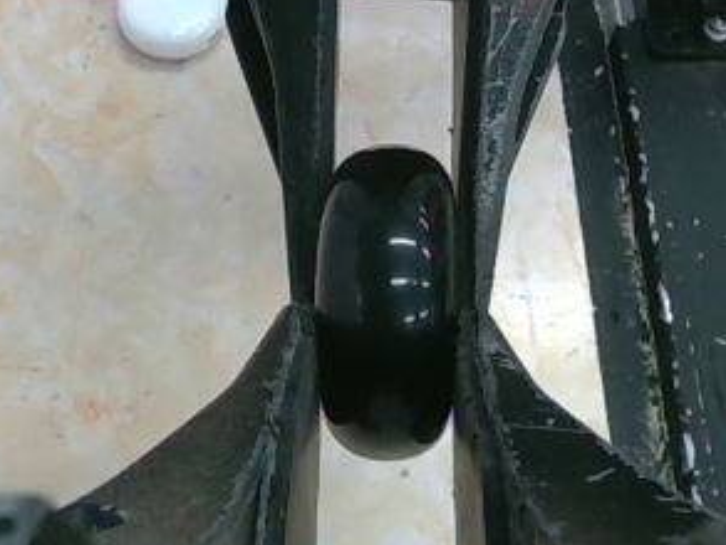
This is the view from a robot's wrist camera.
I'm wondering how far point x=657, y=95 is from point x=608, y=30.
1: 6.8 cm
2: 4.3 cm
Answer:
2: 4.3 cm
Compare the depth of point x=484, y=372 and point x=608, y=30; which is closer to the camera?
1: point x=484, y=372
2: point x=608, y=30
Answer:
1: point x=484, y=372
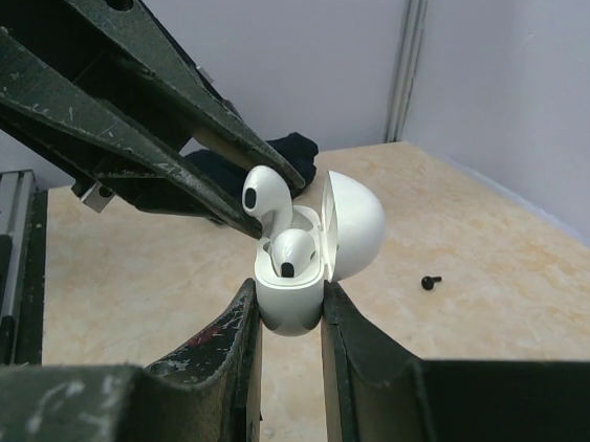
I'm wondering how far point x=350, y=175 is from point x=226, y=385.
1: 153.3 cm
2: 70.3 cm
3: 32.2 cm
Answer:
2: 70.3 cm
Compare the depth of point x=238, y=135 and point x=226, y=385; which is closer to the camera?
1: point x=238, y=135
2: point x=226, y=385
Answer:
2: point x=226, y=385
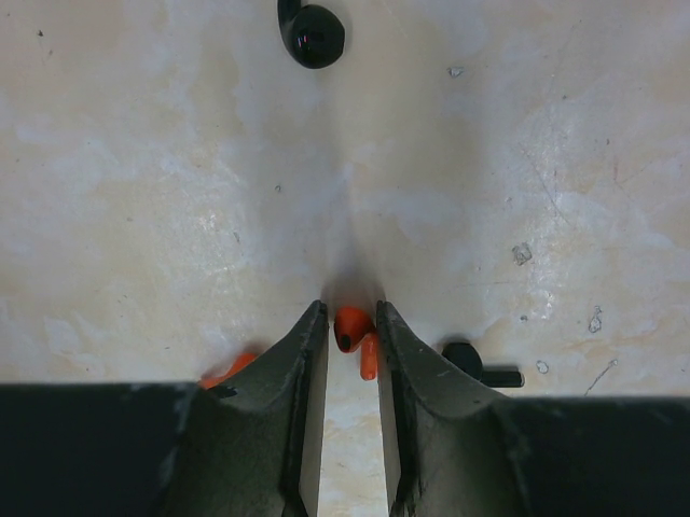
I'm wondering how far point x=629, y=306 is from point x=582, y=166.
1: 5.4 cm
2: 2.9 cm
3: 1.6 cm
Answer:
1: 5.4 cm
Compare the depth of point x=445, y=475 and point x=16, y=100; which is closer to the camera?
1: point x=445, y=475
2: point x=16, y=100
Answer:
1: point x=445, y=475
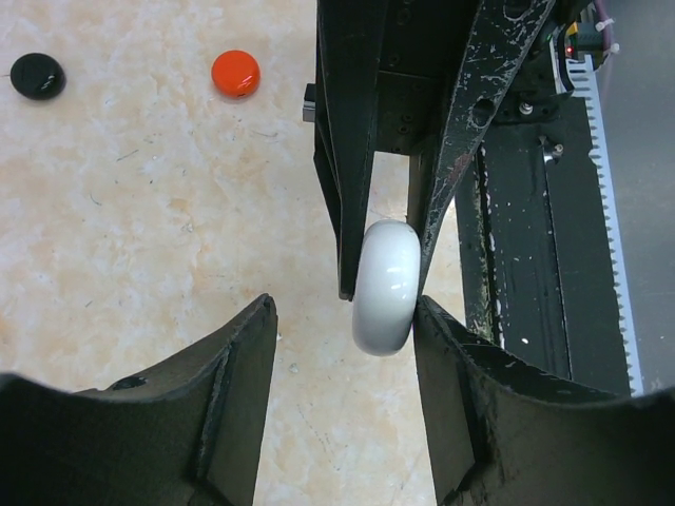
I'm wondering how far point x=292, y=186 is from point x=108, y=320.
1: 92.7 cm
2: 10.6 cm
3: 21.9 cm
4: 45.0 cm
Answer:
3: 21.9 cm
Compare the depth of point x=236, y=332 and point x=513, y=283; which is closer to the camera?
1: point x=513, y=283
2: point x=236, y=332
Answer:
2: point x=236, y=332
